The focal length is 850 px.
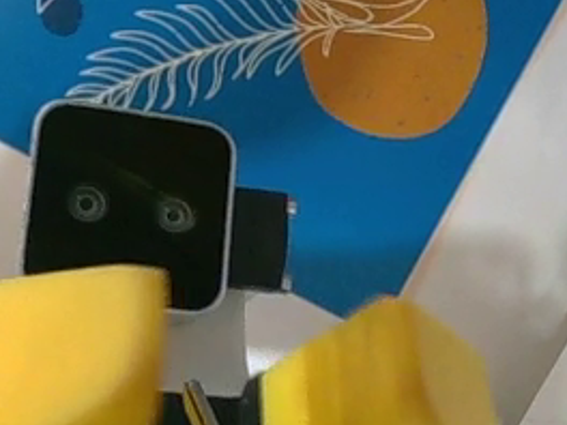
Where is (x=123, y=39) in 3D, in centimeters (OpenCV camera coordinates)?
(-13.0, -13.9, 70.0)

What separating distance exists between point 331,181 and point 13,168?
264mm

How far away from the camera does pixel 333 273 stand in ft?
2.36

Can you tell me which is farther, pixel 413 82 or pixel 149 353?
pixel 413 82

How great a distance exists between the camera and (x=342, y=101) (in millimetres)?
709

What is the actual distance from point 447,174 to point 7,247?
0.38 m

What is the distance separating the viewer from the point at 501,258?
72.3cm

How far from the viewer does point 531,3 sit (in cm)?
70.8

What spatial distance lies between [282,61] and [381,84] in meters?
0.08

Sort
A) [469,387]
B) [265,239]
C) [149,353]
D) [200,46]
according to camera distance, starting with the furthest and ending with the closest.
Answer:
[200,46] → [265,239] → [469,387] → [149,353]

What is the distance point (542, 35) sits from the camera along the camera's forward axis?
711 millimetres

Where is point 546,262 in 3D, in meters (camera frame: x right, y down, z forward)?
(0.226, 0.044, 0.725)

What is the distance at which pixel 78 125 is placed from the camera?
18.1cm

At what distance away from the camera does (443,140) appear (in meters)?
0.71

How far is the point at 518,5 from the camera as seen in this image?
708 millimetres

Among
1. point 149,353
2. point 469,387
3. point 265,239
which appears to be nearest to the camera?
point 149,353

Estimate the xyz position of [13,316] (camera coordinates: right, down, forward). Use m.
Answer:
(-0.029, 0.011, 0.089)

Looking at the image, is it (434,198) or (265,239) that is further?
(434,198)

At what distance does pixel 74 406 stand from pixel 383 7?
0.66 m

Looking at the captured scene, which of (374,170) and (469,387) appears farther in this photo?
(374,170)

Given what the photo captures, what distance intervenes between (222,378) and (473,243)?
0.56m

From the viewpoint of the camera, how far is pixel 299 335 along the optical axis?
28.45 inches

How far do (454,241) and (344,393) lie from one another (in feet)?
2.08
